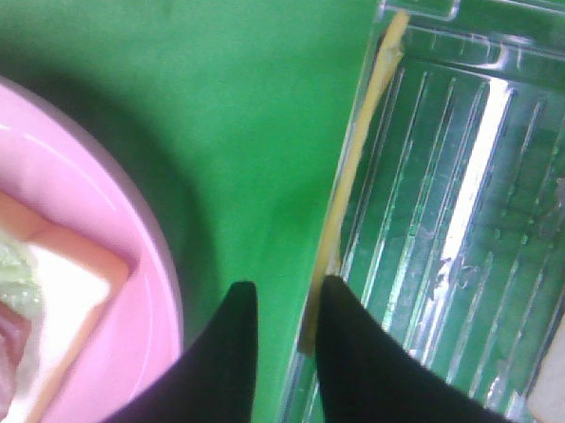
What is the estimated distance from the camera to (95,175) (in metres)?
0.190

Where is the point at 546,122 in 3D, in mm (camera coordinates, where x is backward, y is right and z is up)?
(-188, 104, 35)

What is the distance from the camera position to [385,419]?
0.064 m

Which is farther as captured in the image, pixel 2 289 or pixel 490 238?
pixel 490 238

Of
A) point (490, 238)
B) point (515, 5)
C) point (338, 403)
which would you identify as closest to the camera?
point (338, 403)

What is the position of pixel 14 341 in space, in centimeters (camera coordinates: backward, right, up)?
(-17.9, -9.9, -4.8)

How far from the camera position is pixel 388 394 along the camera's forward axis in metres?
0.071

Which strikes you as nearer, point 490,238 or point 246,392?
point 246,392

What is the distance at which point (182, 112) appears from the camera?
19.2 cm

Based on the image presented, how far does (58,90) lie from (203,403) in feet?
0.540

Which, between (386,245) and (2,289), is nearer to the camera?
(2,289)

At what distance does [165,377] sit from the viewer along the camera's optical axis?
78mm

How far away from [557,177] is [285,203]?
11.0 centimetres

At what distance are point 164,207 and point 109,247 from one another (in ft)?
0.090

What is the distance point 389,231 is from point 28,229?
143mm

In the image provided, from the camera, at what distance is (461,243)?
202 millimetres

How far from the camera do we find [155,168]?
19.8 centimetres

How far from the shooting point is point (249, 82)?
188 mm

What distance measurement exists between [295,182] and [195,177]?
0.042 m

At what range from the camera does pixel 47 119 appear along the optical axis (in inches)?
6.48

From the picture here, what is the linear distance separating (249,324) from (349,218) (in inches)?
4.35

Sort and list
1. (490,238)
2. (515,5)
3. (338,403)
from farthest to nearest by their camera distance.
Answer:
(490,238)
(515,5)
(338,403)

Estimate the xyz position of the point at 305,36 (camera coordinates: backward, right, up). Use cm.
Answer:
(-18.3, 0.9, 6.8)
